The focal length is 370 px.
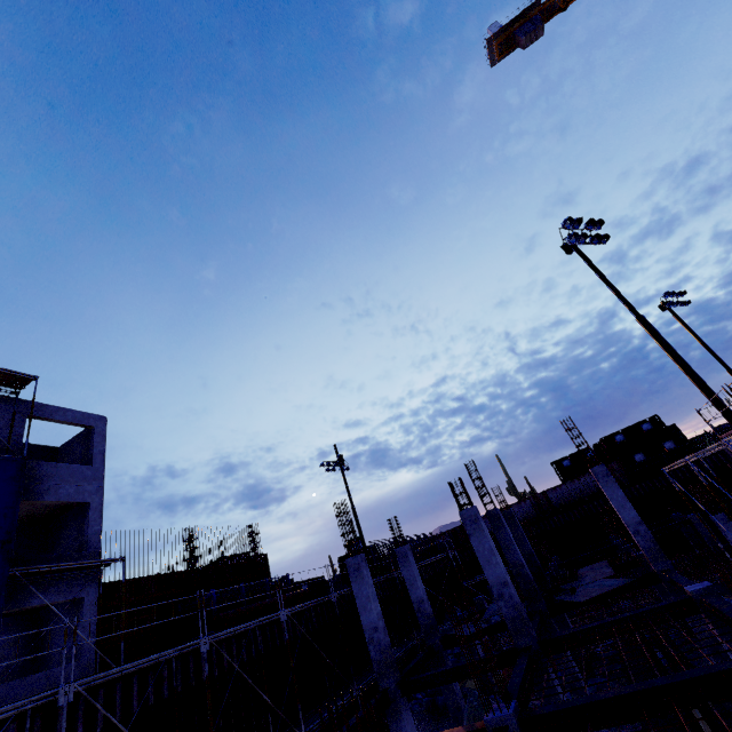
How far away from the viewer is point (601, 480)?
15.7 metres

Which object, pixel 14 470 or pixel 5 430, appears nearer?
pixel 14 470

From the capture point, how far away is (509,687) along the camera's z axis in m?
8.57

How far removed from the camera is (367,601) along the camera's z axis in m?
13.7

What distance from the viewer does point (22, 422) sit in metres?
16.6

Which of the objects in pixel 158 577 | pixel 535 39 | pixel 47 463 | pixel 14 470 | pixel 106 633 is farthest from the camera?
pixel 535 39

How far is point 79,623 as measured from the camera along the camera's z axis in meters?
15.0

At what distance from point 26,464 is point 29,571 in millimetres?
5039

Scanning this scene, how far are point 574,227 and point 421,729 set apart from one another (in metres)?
26.4

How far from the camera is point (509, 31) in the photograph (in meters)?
42.7

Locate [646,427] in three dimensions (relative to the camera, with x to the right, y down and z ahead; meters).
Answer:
(30.40, 6.62, 39.62)

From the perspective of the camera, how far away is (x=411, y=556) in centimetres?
1852

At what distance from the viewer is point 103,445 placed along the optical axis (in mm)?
19219

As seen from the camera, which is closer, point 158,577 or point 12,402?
point 12,402

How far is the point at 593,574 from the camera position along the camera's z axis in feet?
59.0

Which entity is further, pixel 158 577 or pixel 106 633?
pixel 158 577

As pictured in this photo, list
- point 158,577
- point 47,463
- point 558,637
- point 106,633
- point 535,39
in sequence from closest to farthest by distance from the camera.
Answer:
point 558,637 < point 106,633 < point 47,463 < point 158,577 < point 535,39

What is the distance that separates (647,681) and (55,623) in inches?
863

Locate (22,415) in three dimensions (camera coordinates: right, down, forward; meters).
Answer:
(-15.70, 2.27, 16.72)

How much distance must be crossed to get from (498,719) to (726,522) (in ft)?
73.6

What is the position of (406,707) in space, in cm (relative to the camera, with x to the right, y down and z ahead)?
(137, 1149, 1232)

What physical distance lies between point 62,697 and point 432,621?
45.5 feet

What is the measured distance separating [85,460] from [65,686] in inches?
529
